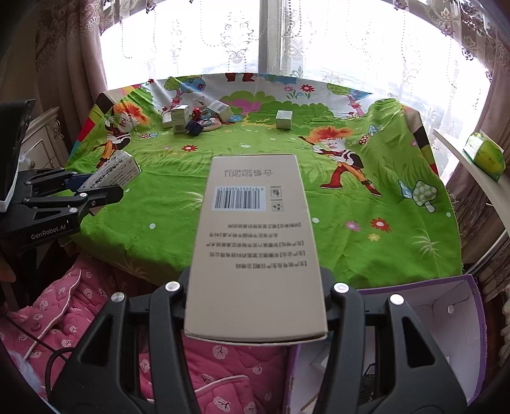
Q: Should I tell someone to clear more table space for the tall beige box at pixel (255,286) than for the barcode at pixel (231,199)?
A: yes
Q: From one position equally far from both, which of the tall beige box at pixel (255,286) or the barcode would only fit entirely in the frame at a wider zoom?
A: the tall beige box
